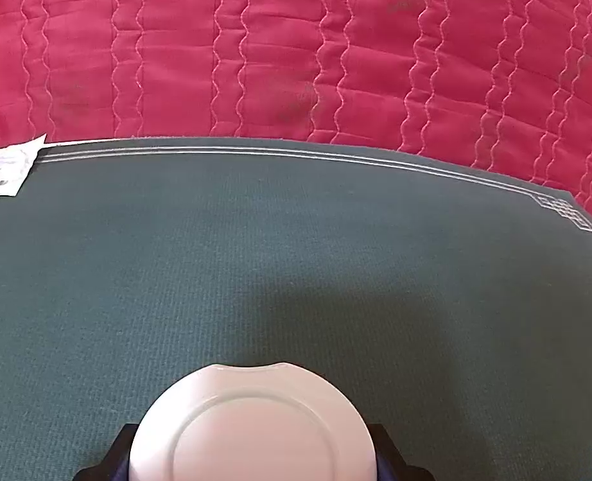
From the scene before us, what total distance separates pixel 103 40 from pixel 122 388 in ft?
1.14

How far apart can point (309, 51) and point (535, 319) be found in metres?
0.31

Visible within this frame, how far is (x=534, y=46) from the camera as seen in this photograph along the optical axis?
367 mm

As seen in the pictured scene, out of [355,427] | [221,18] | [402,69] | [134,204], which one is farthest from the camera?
[402,69]

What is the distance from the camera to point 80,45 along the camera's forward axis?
1.053 feet

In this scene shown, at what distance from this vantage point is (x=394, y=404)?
0.15 m

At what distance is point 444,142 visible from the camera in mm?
425

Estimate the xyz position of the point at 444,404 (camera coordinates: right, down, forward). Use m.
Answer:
(0.065, 0.066, 0.149)

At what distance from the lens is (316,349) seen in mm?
165

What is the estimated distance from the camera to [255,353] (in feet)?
0.52

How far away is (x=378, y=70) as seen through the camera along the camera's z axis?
38.1 centimetres

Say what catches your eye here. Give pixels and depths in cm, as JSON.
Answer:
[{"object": "red quilted bedspread", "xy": [253, 3], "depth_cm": 33.4}, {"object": "white plate", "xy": [253, 472], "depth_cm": 8.0}]

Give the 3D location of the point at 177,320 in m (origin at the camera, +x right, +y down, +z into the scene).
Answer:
(-0.053, 0.035, 0.168)

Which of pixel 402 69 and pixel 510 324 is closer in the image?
pixel 510 324

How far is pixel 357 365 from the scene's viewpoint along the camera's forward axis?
161 millimetres

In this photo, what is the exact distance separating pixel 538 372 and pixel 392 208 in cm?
16.1

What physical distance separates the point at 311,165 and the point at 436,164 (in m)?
0.16

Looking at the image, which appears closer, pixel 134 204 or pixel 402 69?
pixel 134 204
